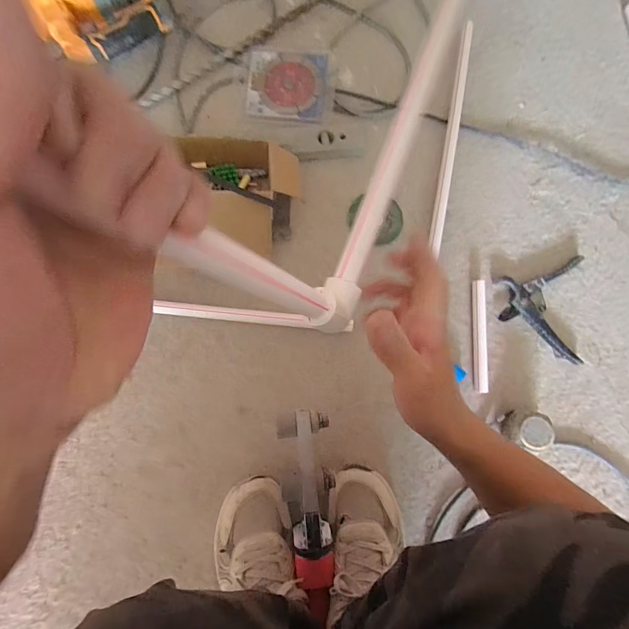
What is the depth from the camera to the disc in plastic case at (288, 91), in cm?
60.7
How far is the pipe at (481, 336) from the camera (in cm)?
57.4
